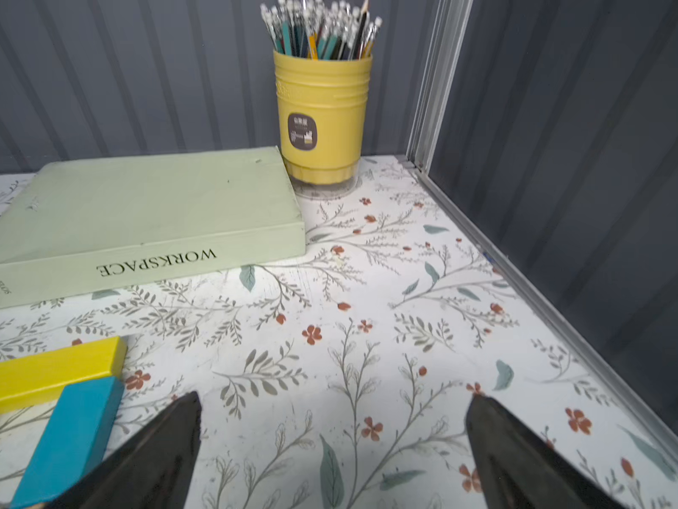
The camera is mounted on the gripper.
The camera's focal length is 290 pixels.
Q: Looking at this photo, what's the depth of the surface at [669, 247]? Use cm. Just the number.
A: 22.4
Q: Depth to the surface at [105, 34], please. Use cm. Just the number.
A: 37.2
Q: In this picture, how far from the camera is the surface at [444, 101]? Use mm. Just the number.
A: 447
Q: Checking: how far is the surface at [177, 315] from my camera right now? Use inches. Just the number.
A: 9.6
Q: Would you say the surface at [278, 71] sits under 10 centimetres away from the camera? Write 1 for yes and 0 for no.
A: 0
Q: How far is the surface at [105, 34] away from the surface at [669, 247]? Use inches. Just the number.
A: 25.4
